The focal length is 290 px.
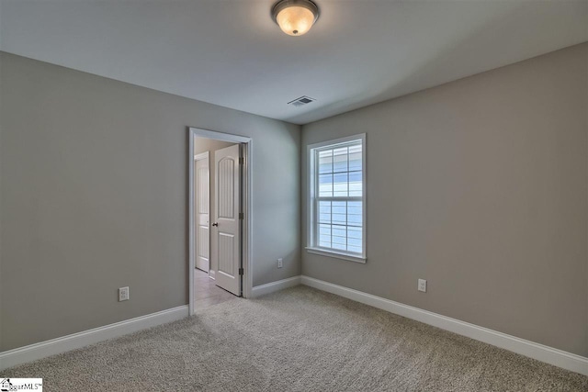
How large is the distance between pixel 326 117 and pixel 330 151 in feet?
1.52

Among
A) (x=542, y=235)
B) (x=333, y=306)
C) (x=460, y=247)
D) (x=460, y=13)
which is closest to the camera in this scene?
(x=460, y=13)

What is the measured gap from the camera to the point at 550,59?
2262mm

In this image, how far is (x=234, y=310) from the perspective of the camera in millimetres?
3365

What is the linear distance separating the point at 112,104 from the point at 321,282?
3.21 metres

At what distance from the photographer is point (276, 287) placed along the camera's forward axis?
406 cm

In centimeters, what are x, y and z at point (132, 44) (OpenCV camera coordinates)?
(-117, -110, 213)

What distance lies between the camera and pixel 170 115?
3.10 metres

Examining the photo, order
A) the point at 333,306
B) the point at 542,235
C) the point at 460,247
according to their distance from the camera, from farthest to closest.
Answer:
the point at 333,306 > the point at 460,247 > the point at 542,235

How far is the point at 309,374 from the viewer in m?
2.15

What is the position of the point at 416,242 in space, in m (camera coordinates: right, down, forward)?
(1.30, 0.50, 3.10)

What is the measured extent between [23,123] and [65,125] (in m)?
0.27

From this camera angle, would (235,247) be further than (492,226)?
Yes

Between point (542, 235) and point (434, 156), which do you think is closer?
point (542, 235)

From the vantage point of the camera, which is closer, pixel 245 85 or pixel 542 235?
pixel 542 235

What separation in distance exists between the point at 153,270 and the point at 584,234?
3.68 m

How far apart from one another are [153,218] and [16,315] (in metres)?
1.24

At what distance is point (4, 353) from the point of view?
2.20 m

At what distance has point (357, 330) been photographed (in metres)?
2.85

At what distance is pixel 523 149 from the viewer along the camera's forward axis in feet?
7.87

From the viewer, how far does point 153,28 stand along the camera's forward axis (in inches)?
75.9

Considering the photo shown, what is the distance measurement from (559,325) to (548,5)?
2.23 meters

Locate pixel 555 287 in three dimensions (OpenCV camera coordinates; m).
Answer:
(2.01, 0.71, 2.25)
